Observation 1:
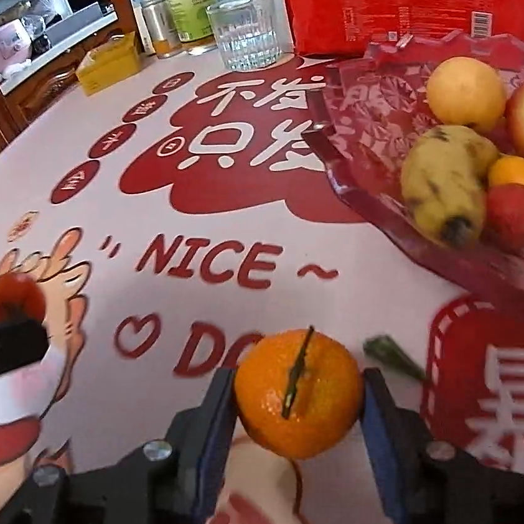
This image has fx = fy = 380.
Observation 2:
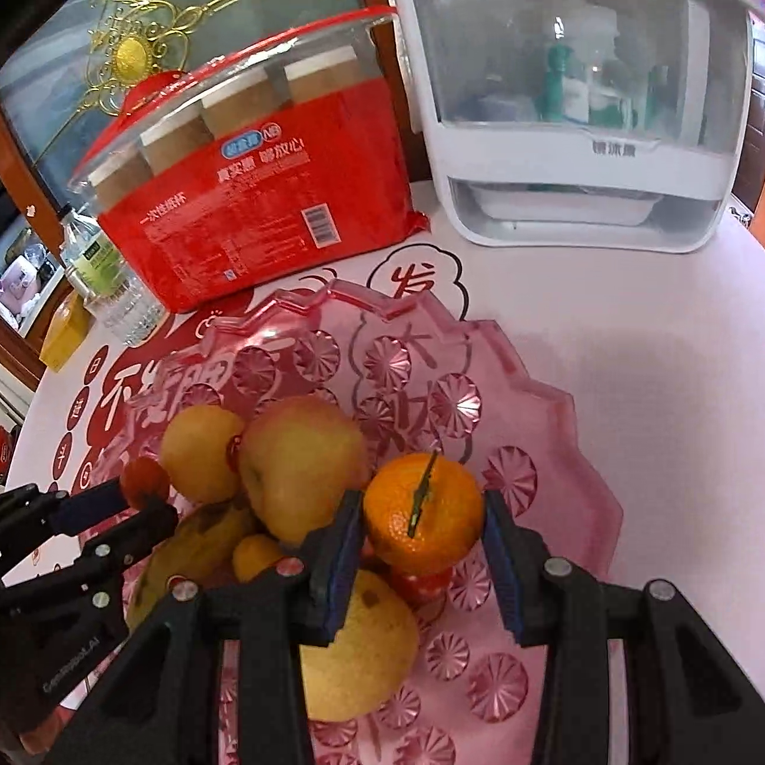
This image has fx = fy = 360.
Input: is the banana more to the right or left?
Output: Left.
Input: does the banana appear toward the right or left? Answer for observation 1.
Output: Right.
